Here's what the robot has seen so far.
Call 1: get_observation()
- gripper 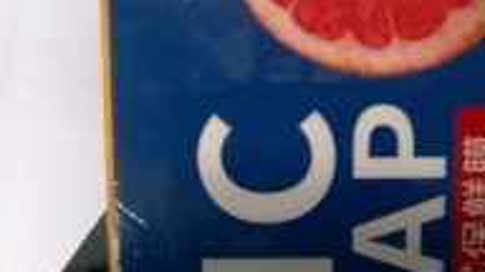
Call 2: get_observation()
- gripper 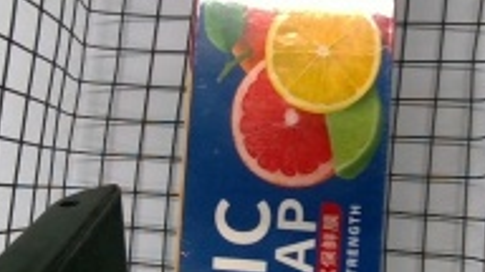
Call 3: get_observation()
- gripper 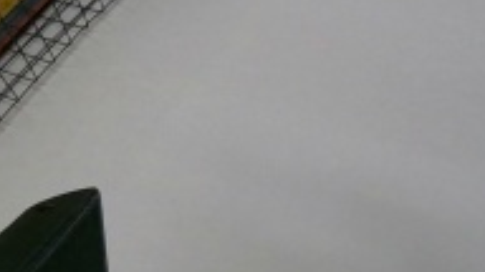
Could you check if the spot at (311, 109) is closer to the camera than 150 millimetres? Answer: no
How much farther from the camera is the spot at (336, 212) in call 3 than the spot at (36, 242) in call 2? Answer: 138 millimetres
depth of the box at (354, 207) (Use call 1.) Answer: 51 millimetres
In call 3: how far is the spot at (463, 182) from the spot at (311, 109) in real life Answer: 71 millimetres
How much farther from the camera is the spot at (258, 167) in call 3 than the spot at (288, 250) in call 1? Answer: 179 millimetres
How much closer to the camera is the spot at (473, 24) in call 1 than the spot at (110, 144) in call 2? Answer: 161 millimetres
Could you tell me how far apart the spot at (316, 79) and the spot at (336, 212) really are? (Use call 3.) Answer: 69 millimetres
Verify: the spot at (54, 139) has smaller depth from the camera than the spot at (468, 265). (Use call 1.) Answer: no
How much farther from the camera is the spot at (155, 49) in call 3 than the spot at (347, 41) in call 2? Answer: 145 millimetres
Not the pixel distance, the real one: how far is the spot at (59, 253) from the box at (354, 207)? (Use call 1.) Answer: 175 millimetres
